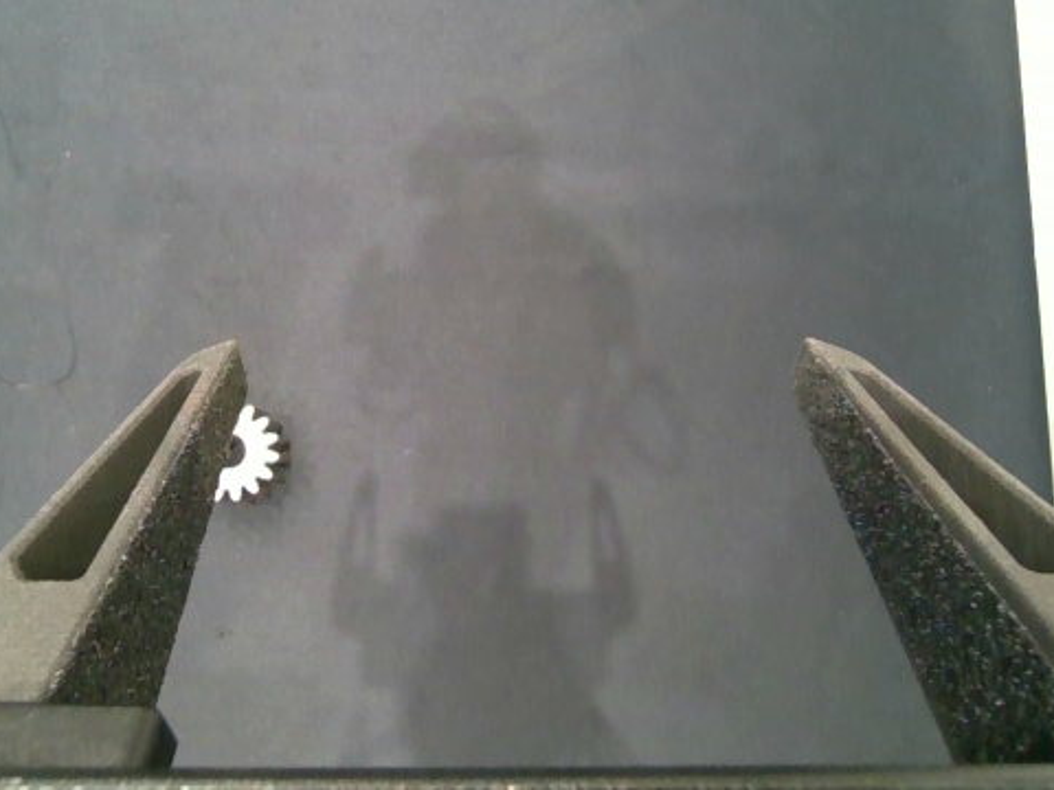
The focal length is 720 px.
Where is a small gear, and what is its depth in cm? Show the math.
Position in the image: (260, 450)
Edge pixels: (244, 501), (270, 419)
Span in the image = √((270 − 244)² + (501 − 419)²) = 86 px
Real span ≈ 3.7 cm
Distance = focal length × real span ÷ span in the image = 720 × 3.7 ÷ 86 = 31.0 cm
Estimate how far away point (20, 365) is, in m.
0.331
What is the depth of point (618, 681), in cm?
31.6
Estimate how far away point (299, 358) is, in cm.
33.3
